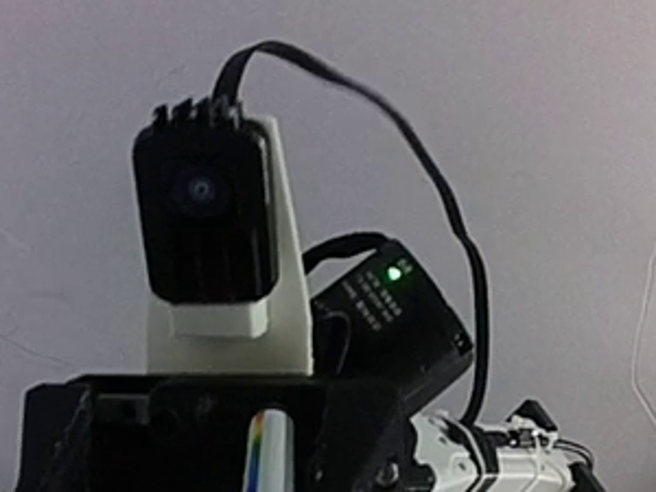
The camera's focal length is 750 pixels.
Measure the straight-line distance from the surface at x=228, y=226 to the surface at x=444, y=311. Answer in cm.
Straight line: 11.6 centimeters.
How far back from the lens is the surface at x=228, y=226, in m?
Looks like 0.198 meters.
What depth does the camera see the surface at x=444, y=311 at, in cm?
28.4 centimeters.
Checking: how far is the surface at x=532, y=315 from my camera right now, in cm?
The surface at x=532, y=315 sits about 67.7 centimeters away.
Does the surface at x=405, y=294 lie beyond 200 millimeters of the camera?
Yep
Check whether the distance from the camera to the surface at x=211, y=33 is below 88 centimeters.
Yep
